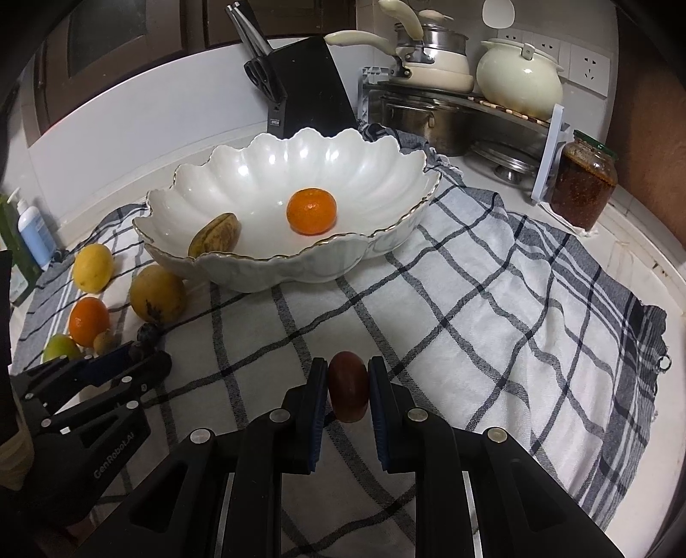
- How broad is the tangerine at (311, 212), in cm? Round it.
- 5 cm
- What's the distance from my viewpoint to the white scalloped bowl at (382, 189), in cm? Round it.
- 28 cm
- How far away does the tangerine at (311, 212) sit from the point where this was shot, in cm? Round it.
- 22 cm
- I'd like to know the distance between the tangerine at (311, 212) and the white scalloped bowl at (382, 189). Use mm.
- 104 mm
